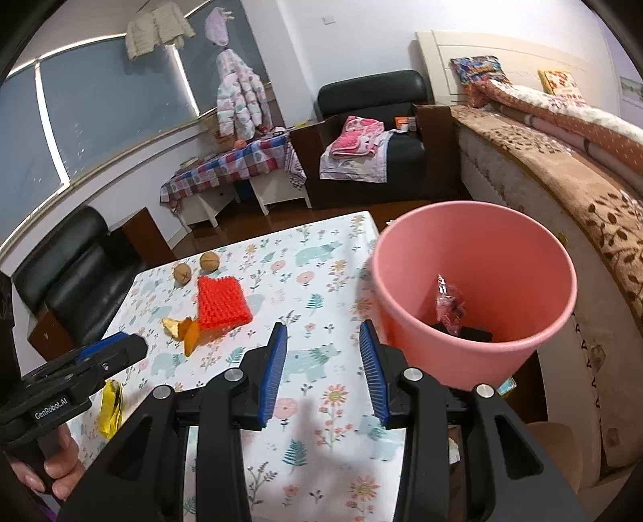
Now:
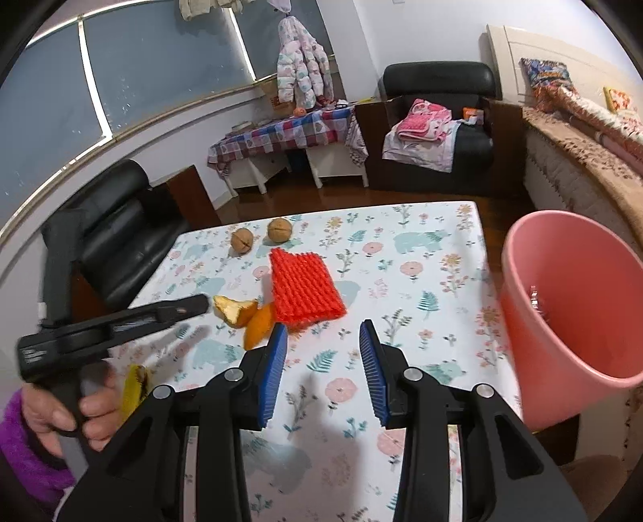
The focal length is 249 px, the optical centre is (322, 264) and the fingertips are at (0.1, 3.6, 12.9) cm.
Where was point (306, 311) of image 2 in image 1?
[219, 319]
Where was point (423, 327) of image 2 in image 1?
[308, 321]
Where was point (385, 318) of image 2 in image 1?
[281, 318]
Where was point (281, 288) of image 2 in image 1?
[203, 305]
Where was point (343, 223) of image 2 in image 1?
[257, 248]
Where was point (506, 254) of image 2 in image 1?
[376, 252]
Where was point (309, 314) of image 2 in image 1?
[223, 321]
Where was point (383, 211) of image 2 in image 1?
[288, 233]
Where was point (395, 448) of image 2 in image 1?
[285, 413]
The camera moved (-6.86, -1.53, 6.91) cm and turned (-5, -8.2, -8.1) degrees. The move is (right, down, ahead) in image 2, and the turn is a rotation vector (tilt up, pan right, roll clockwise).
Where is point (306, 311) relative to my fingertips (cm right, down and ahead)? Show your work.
Same point in image 1: (219, 319)
Lens distortion: too large to triangulate
Estimated depth ≈ 20.4 cm
Right of the camera = (x - centre x) * depth / focal length = (306 - 322) * 20.4 / 249 = -1.3 cm
Down from the camera = (y - centre y) * depth / focal length = (311 - 264) * 20.4 / 249 = 3.9 cm
Offset = (right, down, depth) - fingertips = (-1.3, 3.9, 20.4) - (0.1, 3.6, 12.9) = (-1.4, 0.3, 7.5) cm
Between the fingers? no
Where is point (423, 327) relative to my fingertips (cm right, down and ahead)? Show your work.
Same point in image 1: (308, 321)
Lens distortion: too large to triangulate
Estimated depth ≈ 19.1 cm
Right of the camera ≈ 8.4 cm
Down from the camera ≈ 5.3 cm
Offset = (right, down, depth) - fingertips = (8.4, 5.3, 19.1) - (0.1, 3.6, 12.9) = (8.3, 1.7, 6.2) cm
Between the fingers? no
